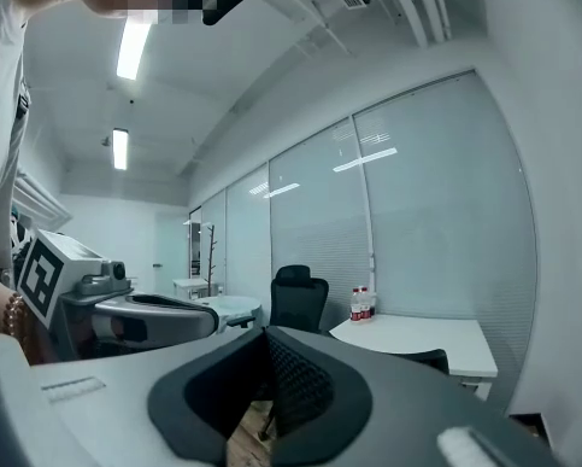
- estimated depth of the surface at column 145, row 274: 309 cm
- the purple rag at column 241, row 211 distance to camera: not found
